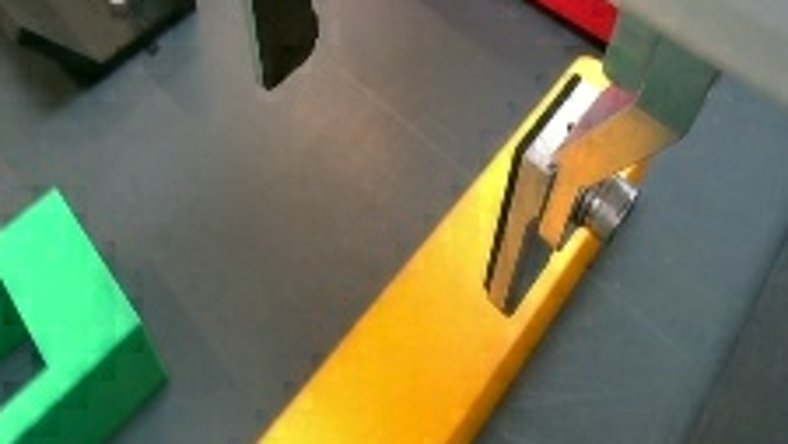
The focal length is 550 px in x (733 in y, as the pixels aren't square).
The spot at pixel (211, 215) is 0 inches above the work surface.
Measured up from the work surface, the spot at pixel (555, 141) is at 4 inches.
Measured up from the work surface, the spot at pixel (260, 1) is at 4 inches.
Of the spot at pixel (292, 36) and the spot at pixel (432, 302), the spot at pixel (432, 302) is lower.
